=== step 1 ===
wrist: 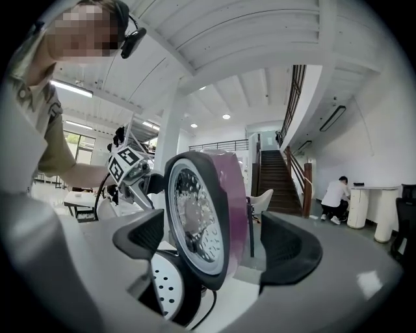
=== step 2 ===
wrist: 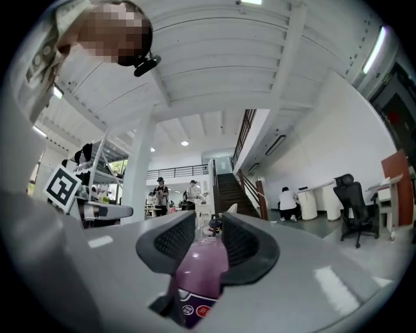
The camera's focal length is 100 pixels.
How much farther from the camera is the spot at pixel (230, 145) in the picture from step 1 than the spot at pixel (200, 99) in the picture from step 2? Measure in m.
5.09 meters

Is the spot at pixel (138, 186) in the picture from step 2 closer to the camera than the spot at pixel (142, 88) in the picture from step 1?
Yep

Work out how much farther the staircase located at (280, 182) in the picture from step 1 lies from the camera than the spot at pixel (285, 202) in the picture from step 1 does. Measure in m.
0.70 meters

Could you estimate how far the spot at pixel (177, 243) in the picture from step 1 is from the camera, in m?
0.22 meters

